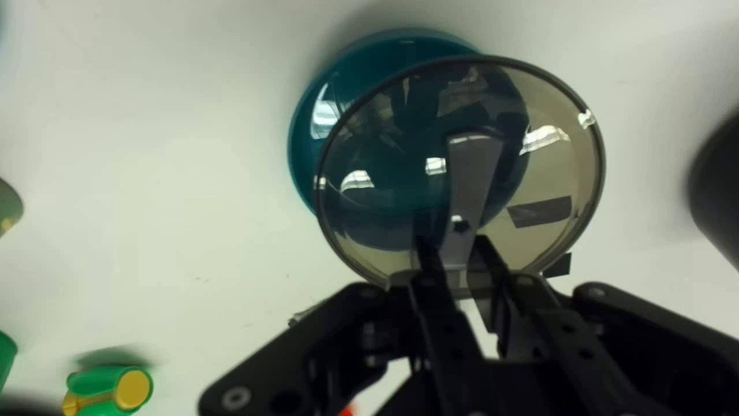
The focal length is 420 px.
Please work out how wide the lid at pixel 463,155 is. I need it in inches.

The lid at pixel 463,155: about 2.9 in.

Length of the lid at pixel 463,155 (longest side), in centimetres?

Maybe 10.7 cm.

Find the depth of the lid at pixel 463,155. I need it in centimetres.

14.4 cm.

